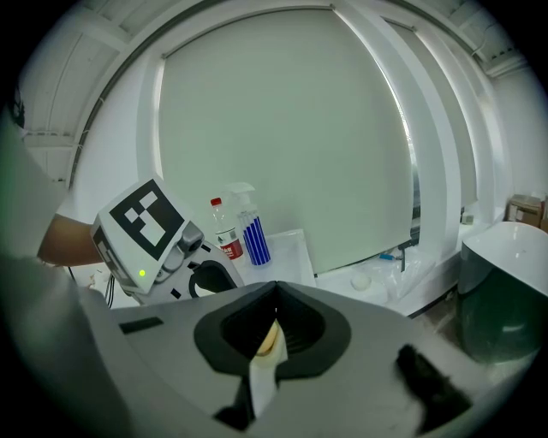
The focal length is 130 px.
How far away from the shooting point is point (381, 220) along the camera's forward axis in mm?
649

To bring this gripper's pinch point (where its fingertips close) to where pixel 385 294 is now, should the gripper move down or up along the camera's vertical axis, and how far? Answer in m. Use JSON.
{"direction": "down", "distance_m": 0.311}

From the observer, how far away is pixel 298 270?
275mm

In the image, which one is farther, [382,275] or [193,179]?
[193,179]

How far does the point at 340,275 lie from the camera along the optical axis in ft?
2.148

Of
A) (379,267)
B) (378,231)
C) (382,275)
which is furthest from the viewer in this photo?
(378,231)

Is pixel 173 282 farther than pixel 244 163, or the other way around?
pixel 244 163

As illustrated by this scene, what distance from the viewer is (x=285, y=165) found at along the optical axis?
61.4 centimetres

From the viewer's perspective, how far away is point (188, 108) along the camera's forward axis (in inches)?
22.51

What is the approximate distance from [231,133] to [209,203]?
1.308ft

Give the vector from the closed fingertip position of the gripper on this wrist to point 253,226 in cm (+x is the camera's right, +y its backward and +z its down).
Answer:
(-5.2, -22.2, -2.9)

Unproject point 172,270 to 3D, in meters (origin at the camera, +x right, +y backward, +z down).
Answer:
(-0.098, -0.098, 0.051)

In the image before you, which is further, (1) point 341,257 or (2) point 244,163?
(1) point 341,257

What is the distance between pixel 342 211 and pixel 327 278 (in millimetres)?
382

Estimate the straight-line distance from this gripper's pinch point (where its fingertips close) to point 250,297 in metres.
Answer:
0.031

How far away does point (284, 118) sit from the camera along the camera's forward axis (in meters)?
0.566

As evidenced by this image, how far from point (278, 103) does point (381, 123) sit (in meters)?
0.603

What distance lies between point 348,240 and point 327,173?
15.46 inches

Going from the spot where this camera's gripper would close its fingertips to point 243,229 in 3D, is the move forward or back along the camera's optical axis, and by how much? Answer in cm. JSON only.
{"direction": "forward", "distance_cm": 22.5}

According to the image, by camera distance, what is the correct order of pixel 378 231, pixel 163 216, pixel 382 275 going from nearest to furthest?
pixel 163 216 → pixel 382 275 → pixel 378 231

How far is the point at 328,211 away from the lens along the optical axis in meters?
0.647

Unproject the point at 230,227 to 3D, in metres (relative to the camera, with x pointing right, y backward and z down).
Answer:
(-0.135, -0.375, 0.033)

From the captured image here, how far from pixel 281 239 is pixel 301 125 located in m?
0.571

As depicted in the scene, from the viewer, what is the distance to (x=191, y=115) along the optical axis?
1.902 feet

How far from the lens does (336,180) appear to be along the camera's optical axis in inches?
24.22

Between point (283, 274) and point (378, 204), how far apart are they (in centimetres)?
70.0

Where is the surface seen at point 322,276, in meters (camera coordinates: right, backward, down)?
(0.269, -0.685, 0.345)
